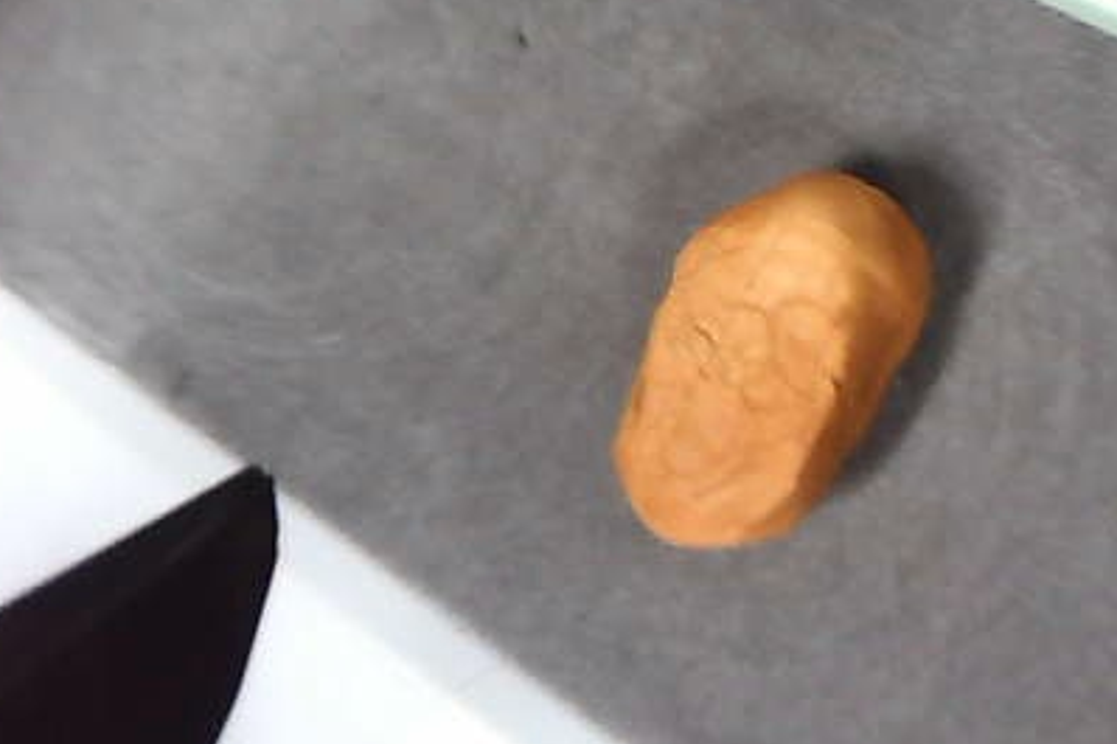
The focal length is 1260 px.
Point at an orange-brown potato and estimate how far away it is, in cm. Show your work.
Pixel: (778, 355)
Edge pixels: (663, 540), (865, 180)
Size in pixels = √((865 - 663)² + (540 - 180)²) = 413 px
Physical size ≈ 9.0 cm
Distance = focal length × physical size / size in pixels = 1260 × 9.0 / 413 = 27.5 cm
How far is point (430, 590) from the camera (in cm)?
33.6
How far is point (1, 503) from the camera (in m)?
0.383
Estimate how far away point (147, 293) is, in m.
0.373
